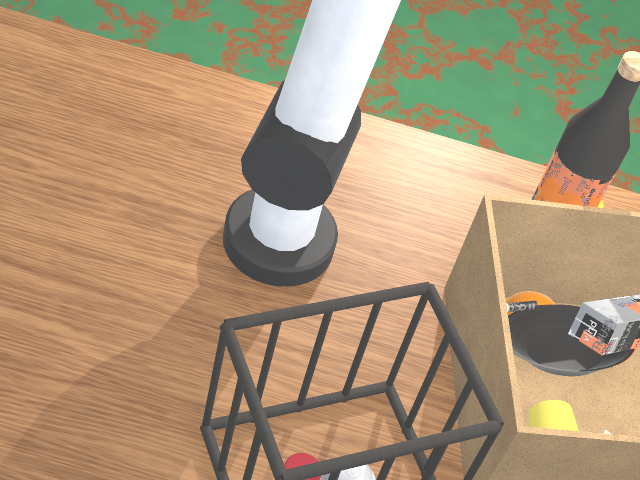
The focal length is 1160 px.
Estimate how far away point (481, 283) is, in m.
1.251
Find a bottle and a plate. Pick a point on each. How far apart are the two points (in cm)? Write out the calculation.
Bottle: pixel (593, 143), depth: about 132.1 cm
Plate: pixel (554, 344), depth: about 127.1 cm
Offset across the image: about 23.0 cm
Depth offset = 132.1 - 127.1 = 5.0 cm
Straight-line distance = sqrt(offset across the image^2 + depth offset^2) = sqrt(23.0^2 + 5.0^2) = 23.5 cm
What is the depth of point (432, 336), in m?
1.354
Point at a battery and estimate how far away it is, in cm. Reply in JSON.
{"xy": [522, 306], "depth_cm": 129.2}
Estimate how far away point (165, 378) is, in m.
1.252
